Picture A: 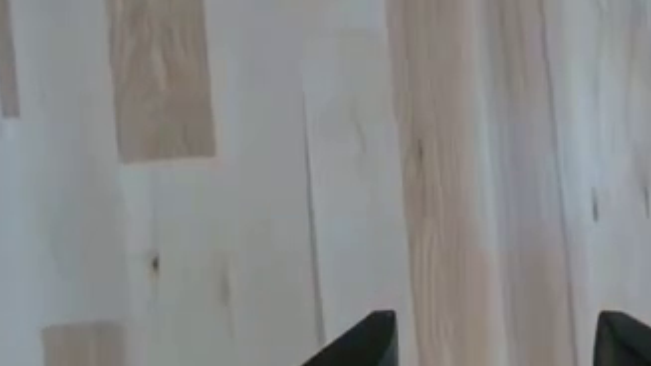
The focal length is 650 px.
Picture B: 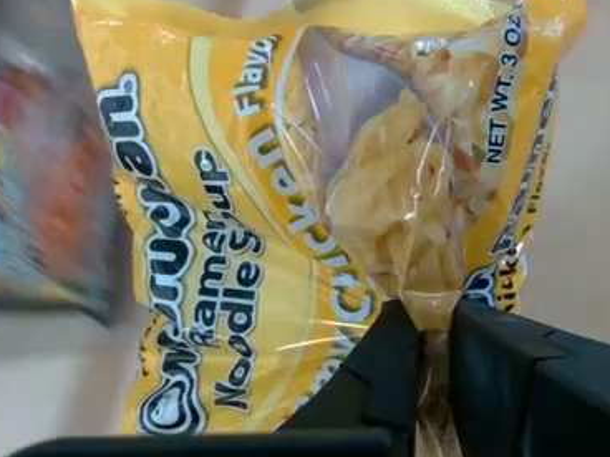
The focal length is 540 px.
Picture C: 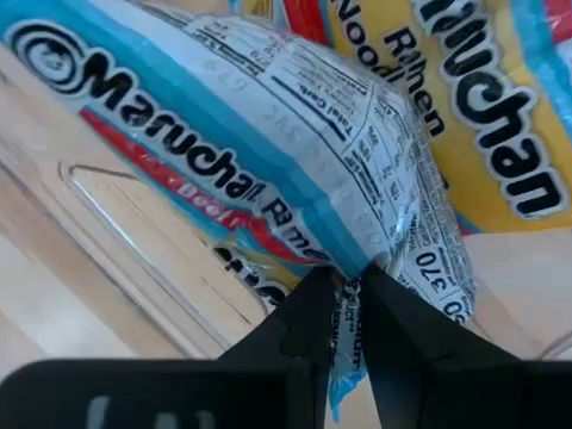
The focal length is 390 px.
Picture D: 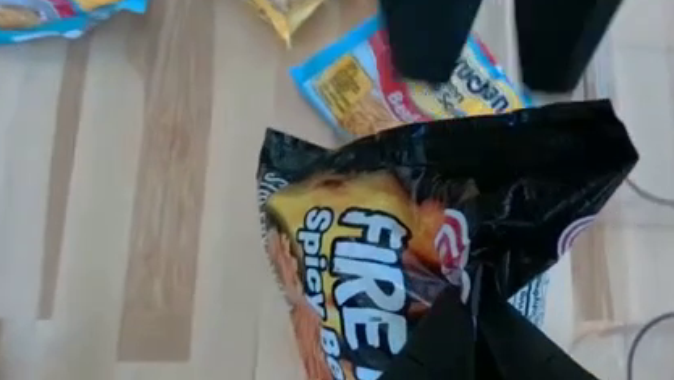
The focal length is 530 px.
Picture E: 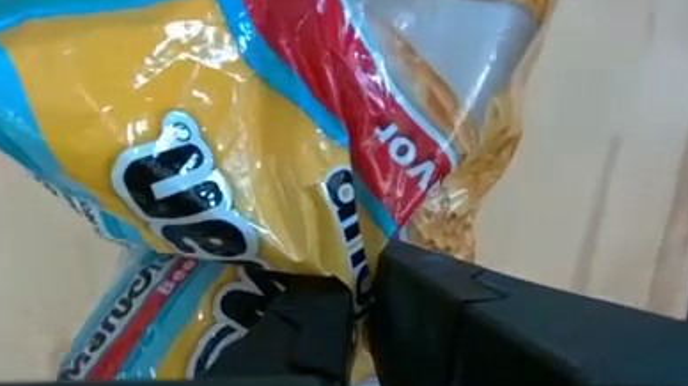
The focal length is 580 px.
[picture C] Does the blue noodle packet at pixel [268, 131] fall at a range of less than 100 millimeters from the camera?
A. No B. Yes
B
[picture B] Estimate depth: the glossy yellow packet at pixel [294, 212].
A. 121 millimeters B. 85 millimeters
A
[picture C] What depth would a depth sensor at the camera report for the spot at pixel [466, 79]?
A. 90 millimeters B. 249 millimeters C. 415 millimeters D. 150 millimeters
A
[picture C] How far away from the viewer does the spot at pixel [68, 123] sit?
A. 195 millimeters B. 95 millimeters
A
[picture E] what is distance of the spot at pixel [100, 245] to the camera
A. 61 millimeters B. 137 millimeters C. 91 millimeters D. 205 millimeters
D
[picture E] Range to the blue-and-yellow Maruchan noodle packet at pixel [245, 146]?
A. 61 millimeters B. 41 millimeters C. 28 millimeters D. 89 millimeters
D
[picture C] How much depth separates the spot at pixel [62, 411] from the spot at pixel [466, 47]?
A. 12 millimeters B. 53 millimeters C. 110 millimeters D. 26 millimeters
B
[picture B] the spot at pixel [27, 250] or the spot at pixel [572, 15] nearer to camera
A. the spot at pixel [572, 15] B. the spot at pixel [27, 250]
A
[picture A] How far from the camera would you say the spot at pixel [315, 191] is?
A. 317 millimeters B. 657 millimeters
A
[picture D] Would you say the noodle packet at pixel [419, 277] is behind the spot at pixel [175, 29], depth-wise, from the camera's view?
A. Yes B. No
B
